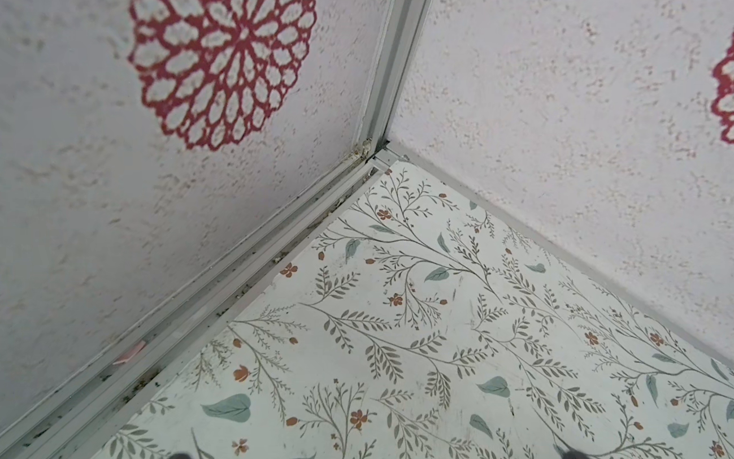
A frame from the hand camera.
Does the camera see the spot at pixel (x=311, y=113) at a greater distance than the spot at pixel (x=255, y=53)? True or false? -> true
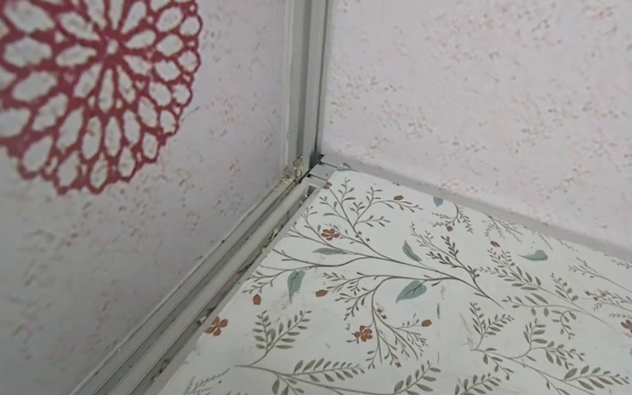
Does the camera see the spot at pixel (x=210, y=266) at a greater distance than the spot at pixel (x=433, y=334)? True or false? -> true
